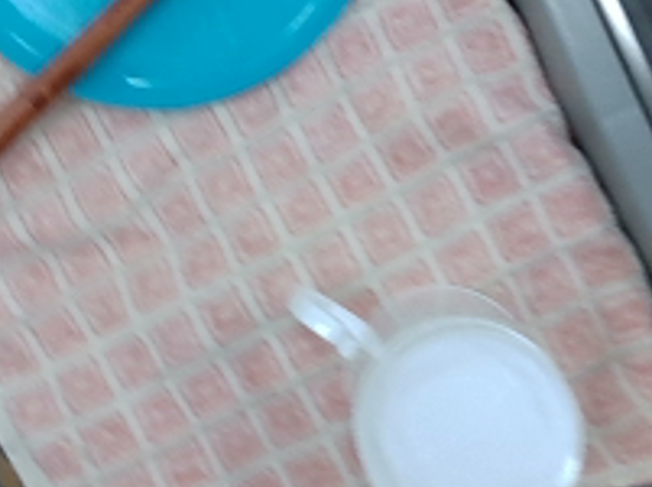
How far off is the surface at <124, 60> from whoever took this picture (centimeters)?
The surface at <124, 60> sits about 36.4 cm away.
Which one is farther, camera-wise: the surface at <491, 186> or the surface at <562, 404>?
I'd go with the surface at <491, 186>.
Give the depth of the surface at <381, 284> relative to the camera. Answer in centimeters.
That's 36.7 cm.
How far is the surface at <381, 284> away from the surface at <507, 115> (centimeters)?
Somewhere around 7.6 cm.
